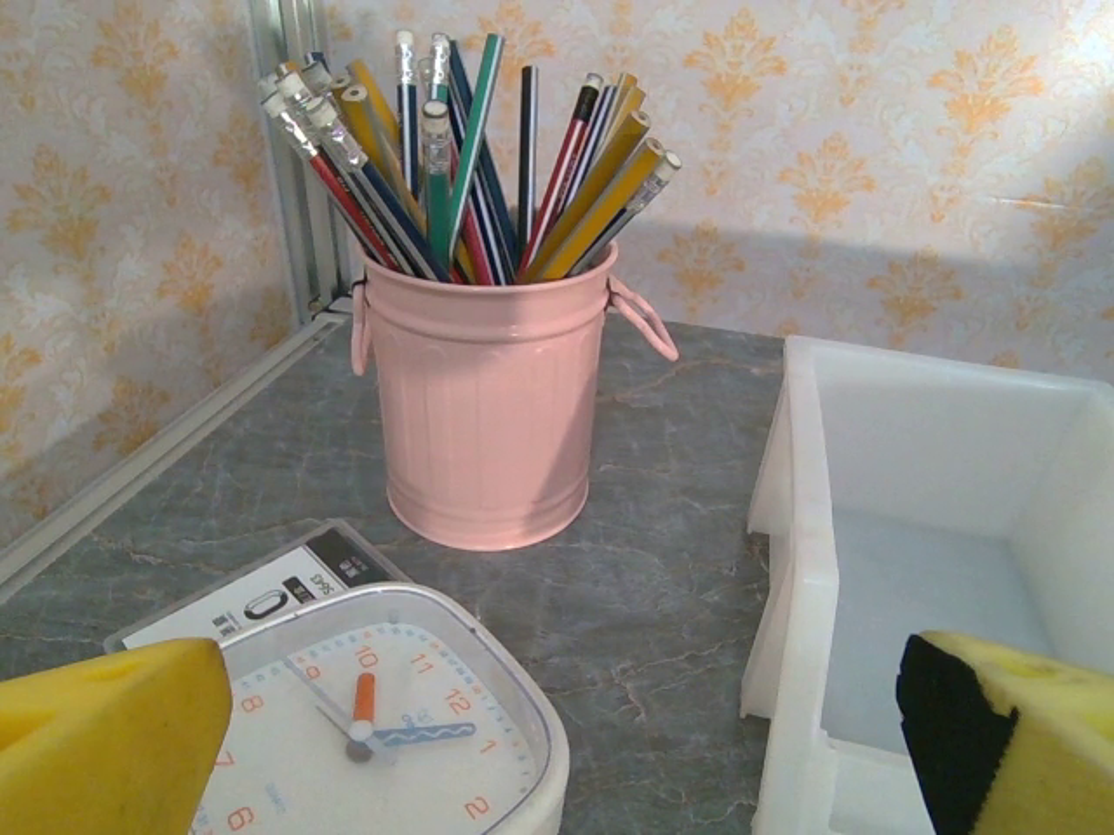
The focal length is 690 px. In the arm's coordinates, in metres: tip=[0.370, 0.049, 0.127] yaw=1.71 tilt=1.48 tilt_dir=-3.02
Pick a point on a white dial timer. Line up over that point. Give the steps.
White dial timer: pixel (375, 714)
Where the gripper would land: below the image
Error right in the image ≈ -0.042 m
Error up in the image ≈ 0.050 m
Image right, in the arm's axes = (cos(yaw), sin(yaw)) = (cos(1.71), sin(1.71)) = (-0.139, 0.990)
Image up, in the arm's axes = (-sin(yaw), cos(yaw)) = (-0.990, -0.139)
Move = error right * image right + error up * image up = -0.042 * (-0.139, 0.990) + 0.050 * (-0.990, -0.139) = (-0.044, -0.049) m
Target = tip + move = (0.370, 0.049) + (-0.044, -0.049) = (0.326, 0.000) m
Length of the move = sqrt((-0.044)^2 + (-0.049)^2) = 0.066 m
Lined up before moving (within 0.02 m)? 0.066 >= 0.02, so no
